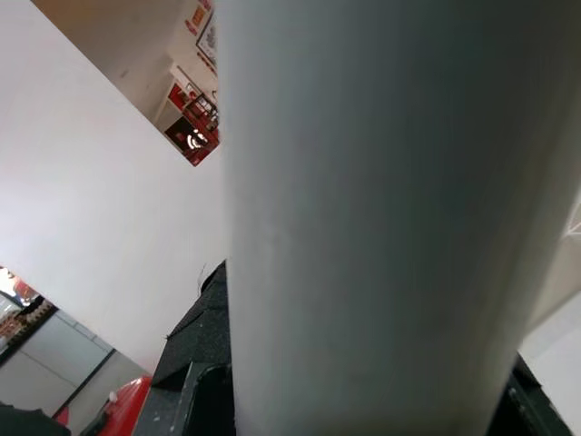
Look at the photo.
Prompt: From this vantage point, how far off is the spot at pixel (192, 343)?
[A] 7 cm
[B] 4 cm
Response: [A]

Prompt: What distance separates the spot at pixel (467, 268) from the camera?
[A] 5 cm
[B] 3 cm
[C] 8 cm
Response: [A]

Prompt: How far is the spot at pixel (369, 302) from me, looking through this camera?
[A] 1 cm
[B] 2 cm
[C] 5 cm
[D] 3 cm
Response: [C]

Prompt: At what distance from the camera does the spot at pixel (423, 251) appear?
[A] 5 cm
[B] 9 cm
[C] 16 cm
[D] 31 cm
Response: [A]

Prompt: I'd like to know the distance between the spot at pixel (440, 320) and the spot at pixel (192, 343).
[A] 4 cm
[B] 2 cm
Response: [A]

